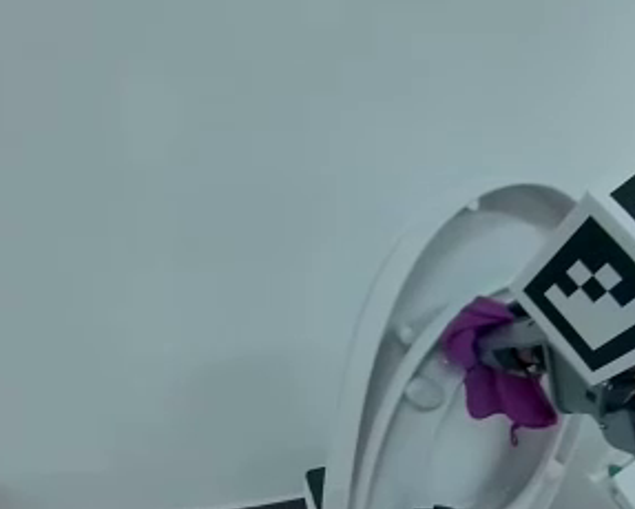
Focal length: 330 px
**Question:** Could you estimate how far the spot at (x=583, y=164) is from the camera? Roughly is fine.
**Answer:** 645 mm

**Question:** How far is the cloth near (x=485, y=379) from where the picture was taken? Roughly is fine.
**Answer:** 231 mm

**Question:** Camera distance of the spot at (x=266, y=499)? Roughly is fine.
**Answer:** 800 mm

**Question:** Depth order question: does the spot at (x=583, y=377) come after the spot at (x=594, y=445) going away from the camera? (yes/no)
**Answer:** no

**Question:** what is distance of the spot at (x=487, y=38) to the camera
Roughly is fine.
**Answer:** 530 mm

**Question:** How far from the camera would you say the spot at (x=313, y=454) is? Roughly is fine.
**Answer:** 781 mm

